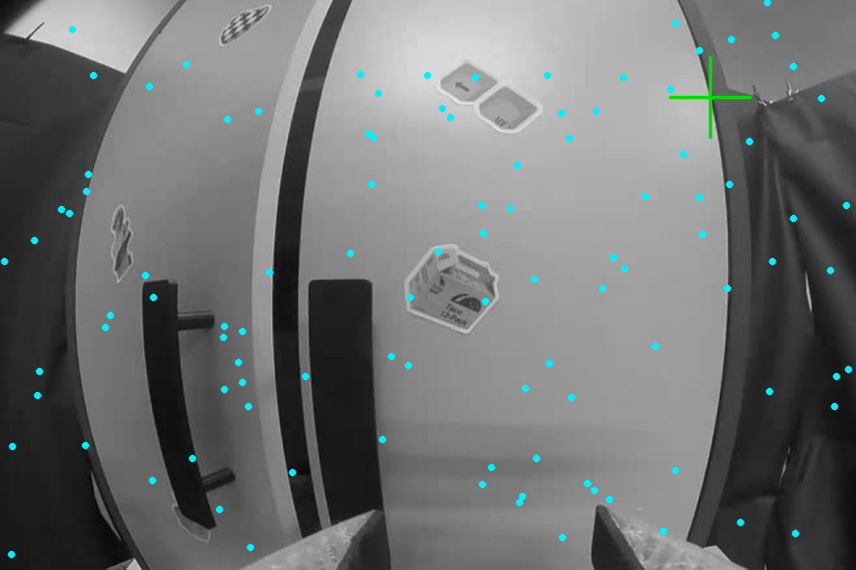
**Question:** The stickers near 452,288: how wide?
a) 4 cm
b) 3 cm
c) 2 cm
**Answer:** a)

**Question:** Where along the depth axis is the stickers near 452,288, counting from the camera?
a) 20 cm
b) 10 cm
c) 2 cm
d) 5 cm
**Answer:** a)

